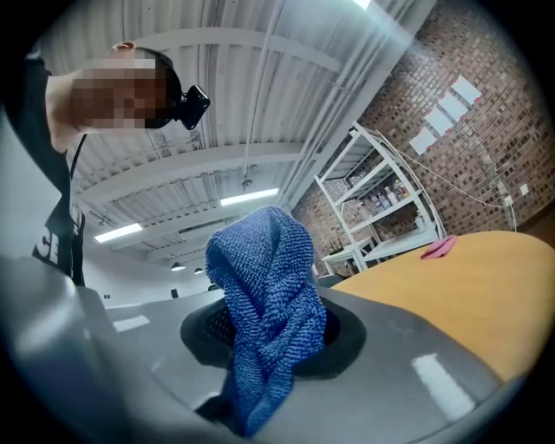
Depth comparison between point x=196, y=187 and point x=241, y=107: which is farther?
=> point x=196, y=187
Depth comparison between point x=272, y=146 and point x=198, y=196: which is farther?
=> point x=198, y=196
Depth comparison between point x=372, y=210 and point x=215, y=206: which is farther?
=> point x=215, y=206
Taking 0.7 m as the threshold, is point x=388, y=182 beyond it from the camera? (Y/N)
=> Y
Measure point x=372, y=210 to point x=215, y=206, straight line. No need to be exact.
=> approximately 3.6 m
